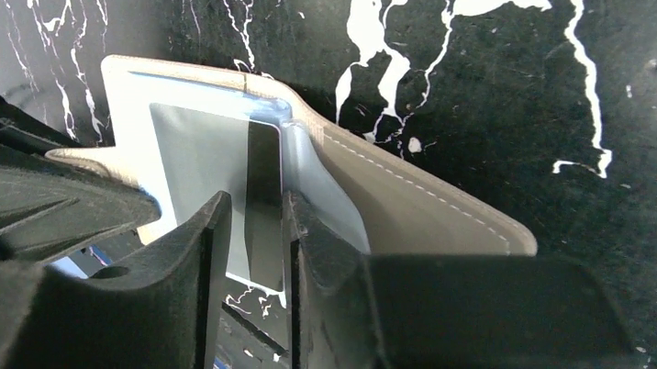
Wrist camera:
**Question:** In which direction and by how much should the end effector translate sideways to align with the wallet seen at (424, 219), in centimetres? Use a full sentence.
**Answer:** The off-center distance of the wallet seen at (424, 219) from the gripper centerline is 5.2 cm right.

**Question:** So how far away from us is the wallet seen at (424, 219) in this picture, in centimetres? Use a full sentence.
**Answer:** Relative to the camera, the wallet seen at (424, 219) sits at a depth of 11.9 cm.

